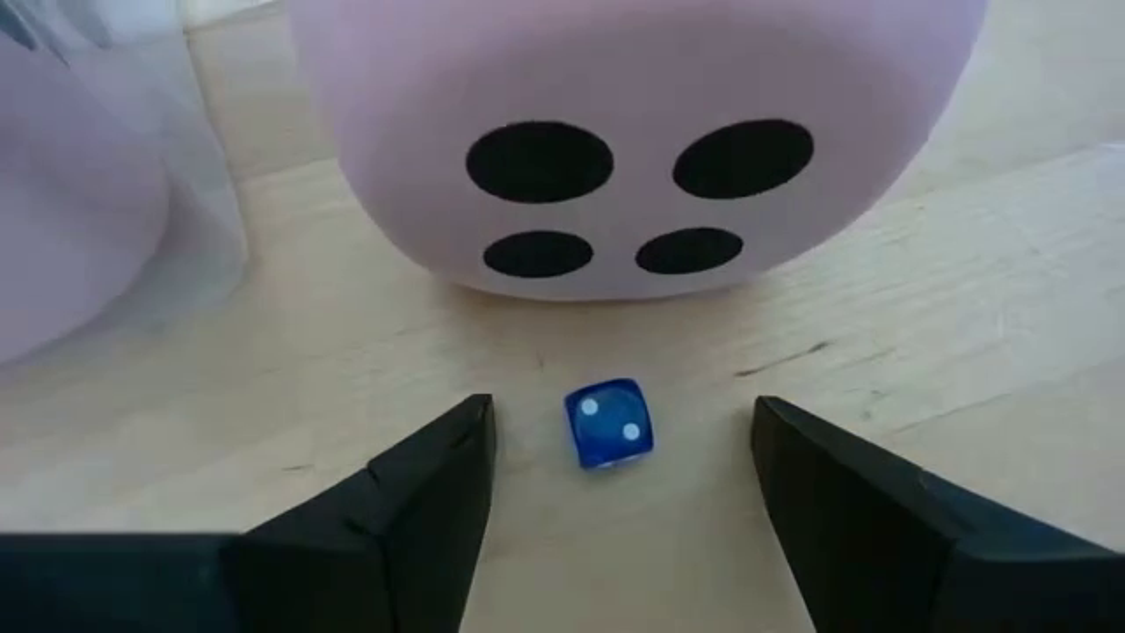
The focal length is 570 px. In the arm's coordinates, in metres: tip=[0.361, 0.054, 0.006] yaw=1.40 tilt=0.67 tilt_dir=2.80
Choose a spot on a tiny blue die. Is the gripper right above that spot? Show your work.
Tiny blue die: pixel (607, 422)
Going straight down, the gripper lands at: (619, 420)
Offset right in the picture: about -0.003 m
Offset up in the picture: about -0.001 m
Picture right, in the arm's axes = (cos(yaw), sin(yaw)) = (cos(1.40), sin(1.40)) = (0.170, 0.985)
Picture up, in the arm's axes = (-sin(yaw), cos(yaw)) = (-0.985, 0.170)
Move = offset right * picture right + offset up * picture up = -0.003 * (0.170, 0.985) + (-0.001) * (-0.985, 0.170) = (0.000, -0.003) m
Goal = tip + move = (0.361, 0.054) + (0.000, -0.003) = (0.361, 0.051) m
Length of the move = sqrt(0.000^2 + (-0.003)^2) = 0.003 m
Lined up (within 0.02 m)? 0.003 < 0.02, so yes
